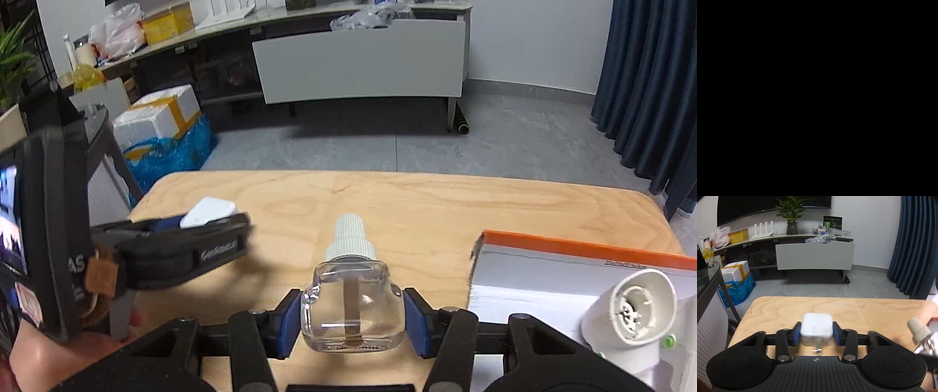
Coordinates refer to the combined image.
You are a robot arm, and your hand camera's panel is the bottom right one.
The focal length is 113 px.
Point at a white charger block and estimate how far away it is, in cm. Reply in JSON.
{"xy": [816, 327], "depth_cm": 13.1}
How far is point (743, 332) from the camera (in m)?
0.148
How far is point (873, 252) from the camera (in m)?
1.227
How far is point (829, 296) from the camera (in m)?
0.888
